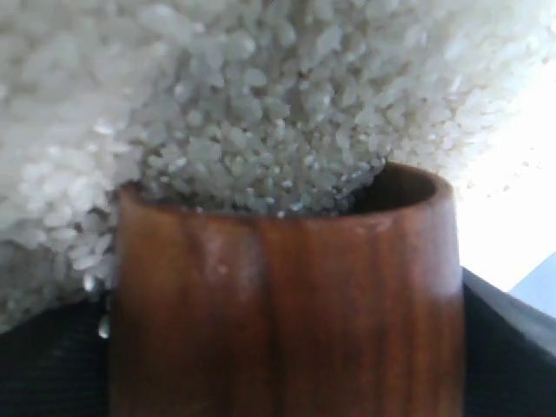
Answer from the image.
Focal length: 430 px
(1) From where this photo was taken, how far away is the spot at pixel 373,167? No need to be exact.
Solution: roughly 0.11 m
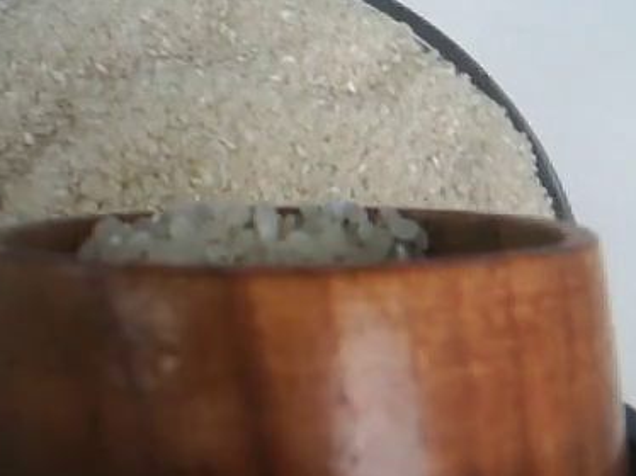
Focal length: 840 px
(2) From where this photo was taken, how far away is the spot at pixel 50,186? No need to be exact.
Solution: roughly 0.25 m
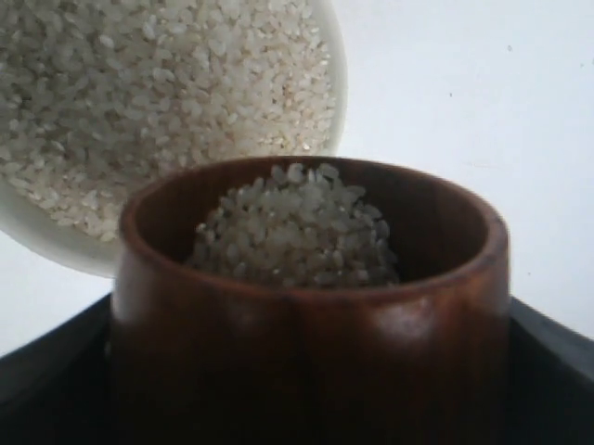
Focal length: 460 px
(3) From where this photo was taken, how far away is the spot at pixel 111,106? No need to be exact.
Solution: roughly 0.14 m
